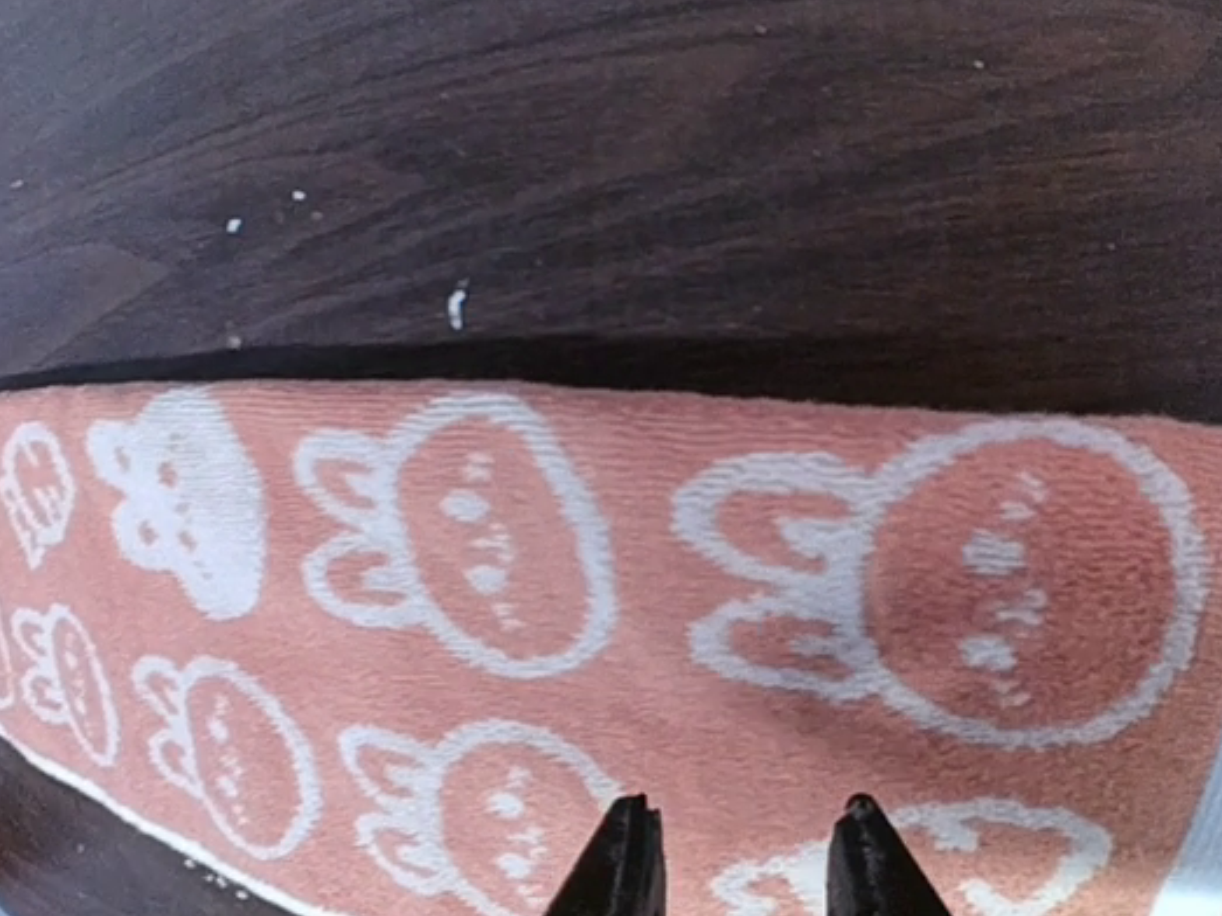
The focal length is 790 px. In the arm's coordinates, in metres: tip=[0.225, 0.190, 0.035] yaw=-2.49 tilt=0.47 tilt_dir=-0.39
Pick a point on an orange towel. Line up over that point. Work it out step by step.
Orange towel: pixel (358, 639)
Where the gripper would land: (780, 758)
Gap right in the picture ~ -0.081 m
Gap up in the picture ~ 0.011 m
Picture right, in the arm's axes = (cos(yaw), sin(yaw)) = (cos(-2.49), sin(-2.49)) = (-0.795, -0.606)
Picture up, in the arm's axes = (-sin(yaw), cos(yaw)) = (0.606, -0.795)
Move = gap right * picture right + gap up * picture up = -0.081 * (-0.795, -0.606) + 0.011 * (0.606, -0.795) = (0.071, 0.040) m
New position = tip + move = (0.225, 0.190) + (0.071, 0.040) = (0.296, 0.230) m
Distance to move = sqrt(0.071**2 + 0.040**2) = 0.081 m
Already lined up (within 0.02 m)? 0.081 >= 0.02, so no
